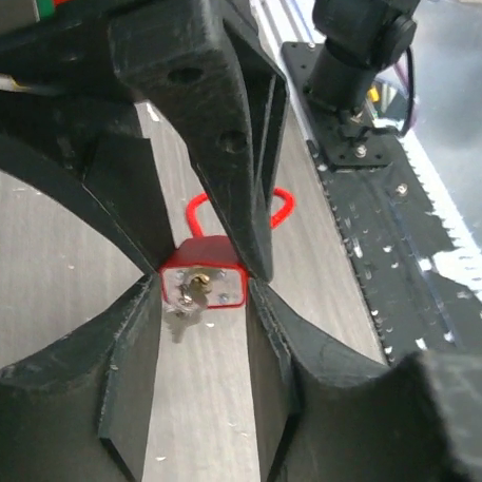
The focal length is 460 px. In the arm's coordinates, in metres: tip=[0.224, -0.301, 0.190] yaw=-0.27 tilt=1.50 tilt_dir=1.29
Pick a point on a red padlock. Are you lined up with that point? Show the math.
Red padlock: at (201, 273)
Going straight down, the gripper lands at: (175, 419)
Offset right in the picture ≈ 0.002 m
Offset up in the picture ≈ 0.016 m
Picture right, in the arm's axes = (cos(yaw), sin(yaw)) = (cos(-0.27), sin(-0.27)) = (0.964, -0.267)
Picture up, in the arm's axes = (-sin(yaw), cos(yaw)) = (0.267, 0.964)
Move = offset right × picture right + offset up × picture up = 0.002 × (0.964, -0.267) + 0.016 × (0.267, 0.964) = (0.006, 0.015) m
Target = tip + move = (0.224, -0.301) + (0.006, 0.015) = (0.230, -0.286) m
Length of the move = √(0.006² + 0.015²) = 0.016 m
Lined up (within 0.02 m)? 0.016 < 0.02, so yes
